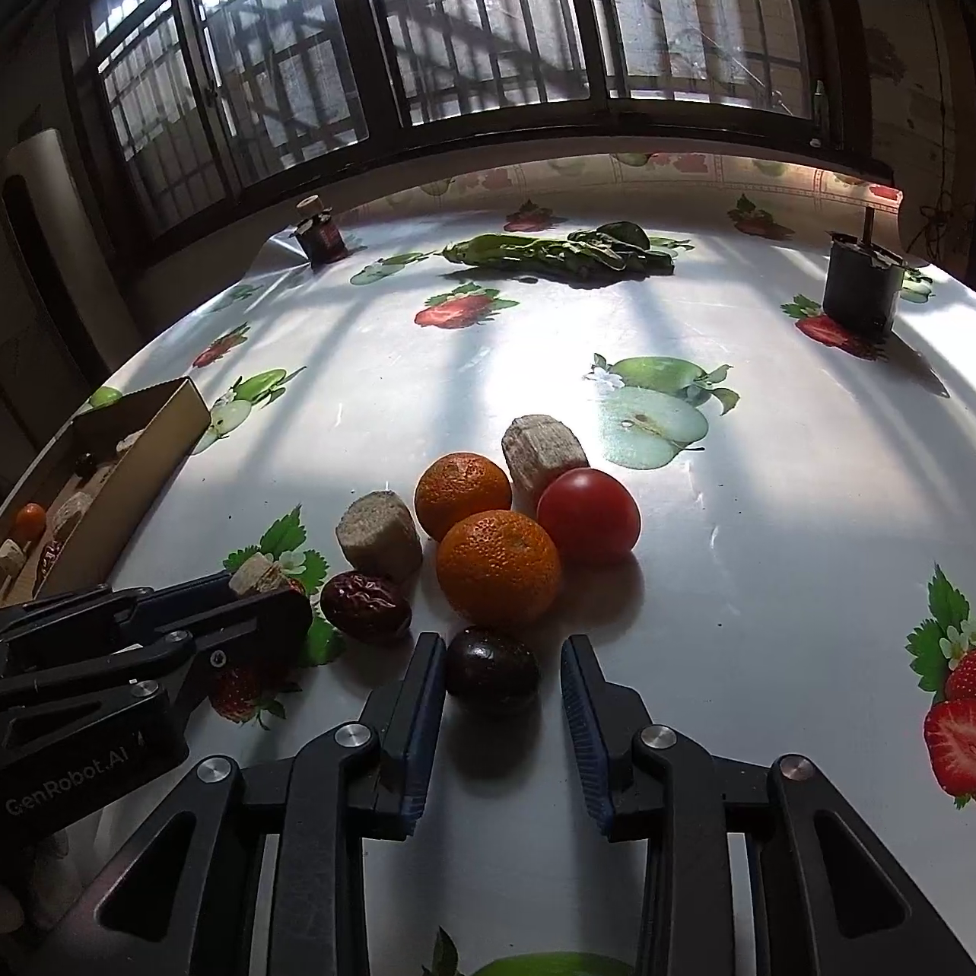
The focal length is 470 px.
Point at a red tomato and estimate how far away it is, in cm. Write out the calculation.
Location: (589, 513)
Opposite edges: (562, 474), (619, 560)
Size in the image = √((619 - 562)² + (560 - 474)²) = 103 px
True size ≈ 3.2 cm
Distance from the camera = focal length · true size / size in the image = 470 · 3.2 / 103 = 14.6 cm
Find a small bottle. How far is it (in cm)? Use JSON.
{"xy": [318, 235], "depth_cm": 51.0}
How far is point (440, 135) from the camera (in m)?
0.97
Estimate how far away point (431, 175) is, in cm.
96.5
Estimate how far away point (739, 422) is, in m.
0.18
